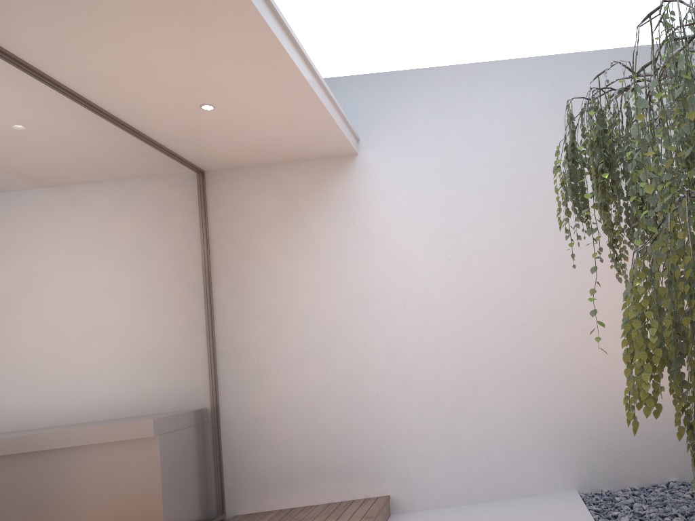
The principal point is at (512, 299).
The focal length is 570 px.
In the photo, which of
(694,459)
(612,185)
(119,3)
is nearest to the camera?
(694,459)

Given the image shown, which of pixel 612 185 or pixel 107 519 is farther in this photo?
pixel 107 519

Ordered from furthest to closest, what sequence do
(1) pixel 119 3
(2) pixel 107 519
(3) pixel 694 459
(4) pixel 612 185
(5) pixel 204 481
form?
1. (5) pixel 204 481
2. (2) pixel 107 519
3. (1) pixel 119 3
4. (4) pixel 612 185
5. (3) pixel 694 459

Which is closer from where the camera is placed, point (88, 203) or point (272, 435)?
point (88, 203)

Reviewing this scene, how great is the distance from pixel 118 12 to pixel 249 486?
2980 millimetres

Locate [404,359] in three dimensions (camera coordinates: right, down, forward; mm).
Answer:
(-733, 429, 4068)

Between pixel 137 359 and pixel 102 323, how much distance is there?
1.09 ft

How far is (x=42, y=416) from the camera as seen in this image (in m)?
2.46

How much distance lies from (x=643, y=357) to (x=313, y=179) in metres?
3.52

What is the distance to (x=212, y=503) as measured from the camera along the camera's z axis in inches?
149

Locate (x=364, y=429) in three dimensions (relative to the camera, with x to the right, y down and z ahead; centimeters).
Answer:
(-100, 92, 402)

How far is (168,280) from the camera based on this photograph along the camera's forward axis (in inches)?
139

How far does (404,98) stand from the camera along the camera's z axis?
4226mm

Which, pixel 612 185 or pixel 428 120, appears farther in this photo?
pixel 428 120

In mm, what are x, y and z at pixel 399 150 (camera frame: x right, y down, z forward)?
(-819, -1088, 4190)

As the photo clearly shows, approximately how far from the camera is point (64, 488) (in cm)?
254

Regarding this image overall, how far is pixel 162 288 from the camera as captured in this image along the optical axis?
3.47 metres

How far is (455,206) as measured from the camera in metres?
4.17

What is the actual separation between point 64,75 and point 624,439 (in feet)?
12.7

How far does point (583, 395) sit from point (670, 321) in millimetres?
2872

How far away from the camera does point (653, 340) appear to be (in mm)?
1254

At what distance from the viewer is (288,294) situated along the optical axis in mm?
4083

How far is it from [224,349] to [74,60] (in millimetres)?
2042
